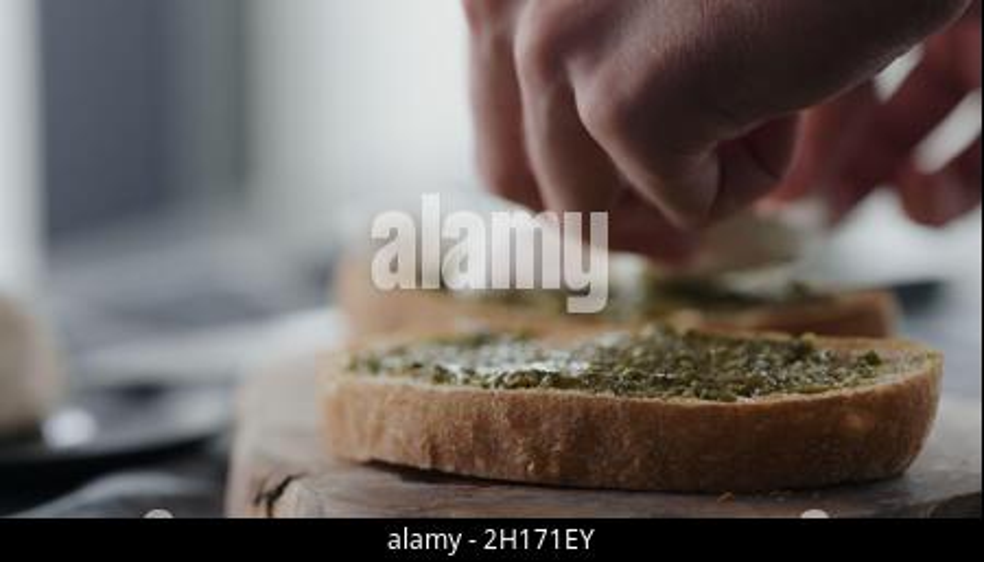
> Report the depth value at the spot at pixel (528,392).
52.8 cm
> Estimate how far from the lens the crusty bread crust at pixel (641,431) is.
51.9 cm
> How much distance lies between the herb spread on bread at pixel (630,366) and the spot at pixel (528,392), point to point?
3.6 cm
> What's the range from the camera to the spot at pixel (917,436)?
53.3 cm
> What's the camera depth reading for the herb spread on bread at pixel (630,366)?
55.3 cm
> Q: distance between the spot at pixel (440,449) and the crusty bread crust at pixel (641,431)?
5.0 cm
> Taking depth into account, what's the distance between the spot at pixel (394,427) and the spot at pixel (917,436)?
12.3 cm
